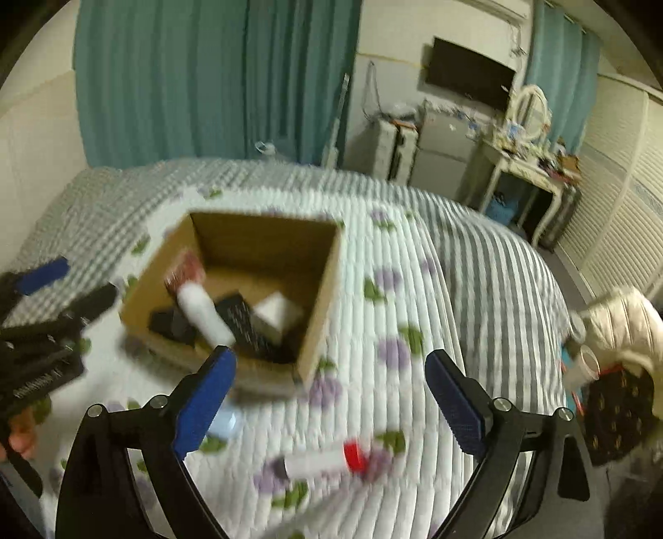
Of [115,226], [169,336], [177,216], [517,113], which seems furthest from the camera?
[517,113]

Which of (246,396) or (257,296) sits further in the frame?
(257,296)

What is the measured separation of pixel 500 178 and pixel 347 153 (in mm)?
1334

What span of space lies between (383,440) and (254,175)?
1.890ft

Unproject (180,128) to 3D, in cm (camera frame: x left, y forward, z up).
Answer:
(89.0, 112.8, 88.5)

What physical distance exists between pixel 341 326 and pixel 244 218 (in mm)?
188

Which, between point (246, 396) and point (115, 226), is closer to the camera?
point (246, 396)

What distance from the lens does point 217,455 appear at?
21.3cm

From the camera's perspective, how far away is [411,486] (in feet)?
0.51

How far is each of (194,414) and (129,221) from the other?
0.47 metres

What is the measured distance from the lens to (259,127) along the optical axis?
1.93 metres

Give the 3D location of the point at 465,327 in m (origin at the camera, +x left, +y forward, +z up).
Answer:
(-0.167, 0.283, -0.061)

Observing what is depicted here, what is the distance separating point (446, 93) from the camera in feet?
4.77

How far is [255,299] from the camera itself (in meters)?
0.35

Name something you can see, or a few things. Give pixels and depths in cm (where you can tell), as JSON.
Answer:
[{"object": "cardboard box", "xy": [323, 290], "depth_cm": 24.3}, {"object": "white charger", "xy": [278, 315], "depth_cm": 29.4}, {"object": "white bottle", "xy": [205, 315], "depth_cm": 28.9}, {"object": "dark bag", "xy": [618, 415]}, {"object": "black remote", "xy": [245, 319], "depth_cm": 30.9}, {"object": "red cap", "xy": [356, 457], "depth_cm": 19.3}]

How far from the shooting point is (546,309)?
0.865 feet

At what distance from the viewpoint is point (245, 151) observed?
207.3cm

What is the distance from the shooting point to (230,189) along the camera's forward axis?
19.86 inches
